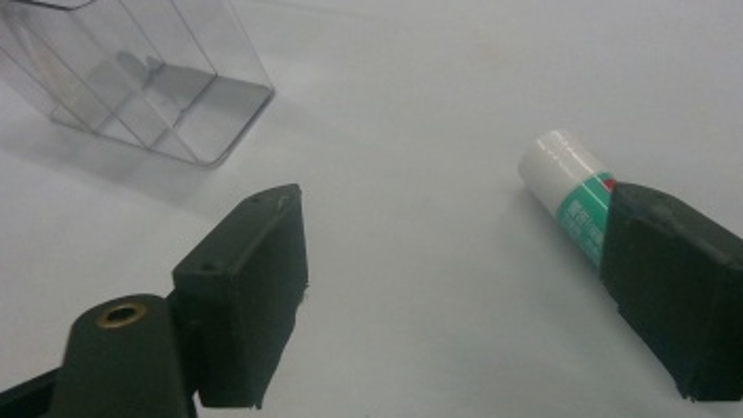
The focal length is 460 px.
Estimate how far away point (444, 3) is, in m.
0.270
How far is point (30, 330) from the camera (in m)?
0.185
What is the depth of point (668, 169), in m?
0.188
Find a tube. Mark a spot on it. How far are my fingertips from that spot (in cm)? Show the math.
Where the fingertips would meet: pixel (457, 244), depth ≈ 11.2 cm
Tube: pixel (573, 191), depth ≈ 16.0 cm
Ahead = object depth - fingertip depth = 16.0 - 11.2 = 4.8 cm
Right of the fingertips ≈ 4.4 cm
Down from the fingertips ≈ -1.6 cm
Distance = √(ahead² + right² + down²) = √(4.8² + 4.4² + (-1.6)²) = 6.7 cm
